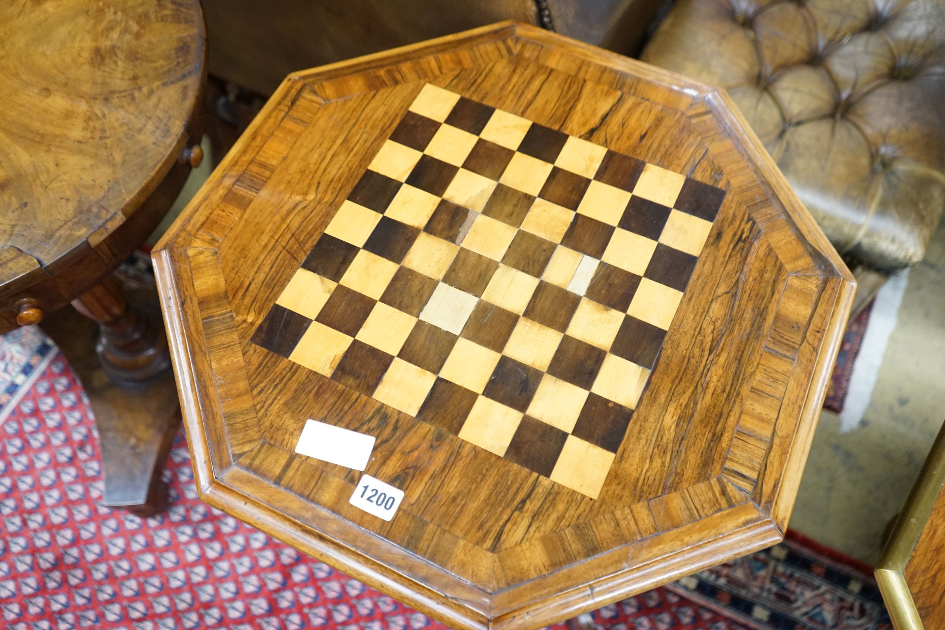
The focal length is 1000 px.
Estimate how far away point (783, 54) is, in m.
1.106
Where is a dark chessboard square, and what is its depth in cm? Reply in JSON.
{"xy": [602, 422], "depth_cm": 77.0}
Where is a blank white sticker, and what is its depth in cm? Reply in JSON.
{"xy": [335, 445], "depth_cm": 76.1}
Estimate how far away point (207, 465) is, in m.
0.752
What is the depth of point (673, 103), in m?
0.912
